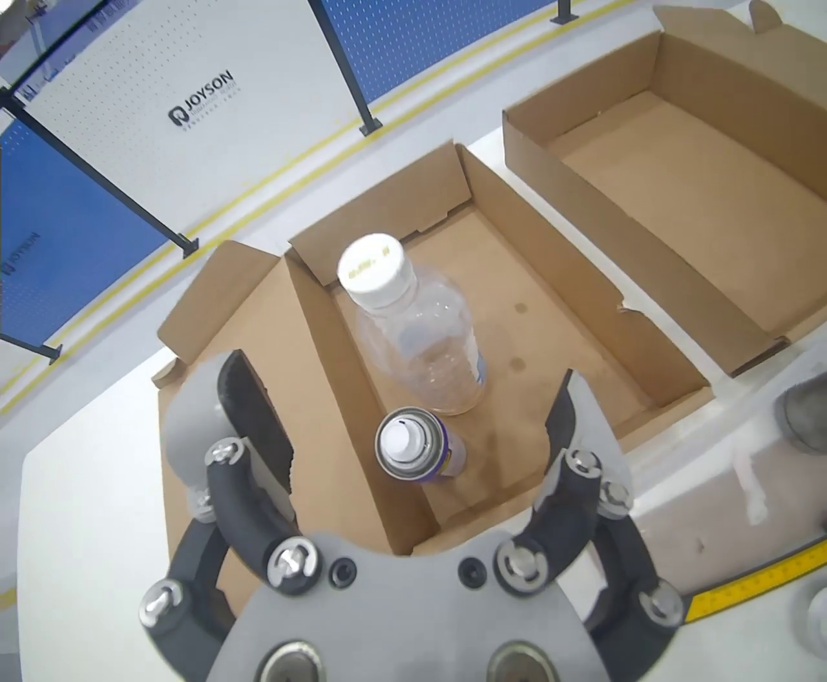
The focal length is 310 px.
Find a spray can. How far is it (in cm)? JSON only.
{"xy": [415, 448], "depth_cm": 17.0}
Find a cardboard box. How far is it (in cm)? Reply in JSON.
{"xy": [568, 312], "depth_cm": 27.7}
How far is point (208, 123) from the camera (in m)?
1.646
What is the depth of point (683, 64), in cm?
29.3
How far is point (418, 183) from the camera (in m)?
0.325
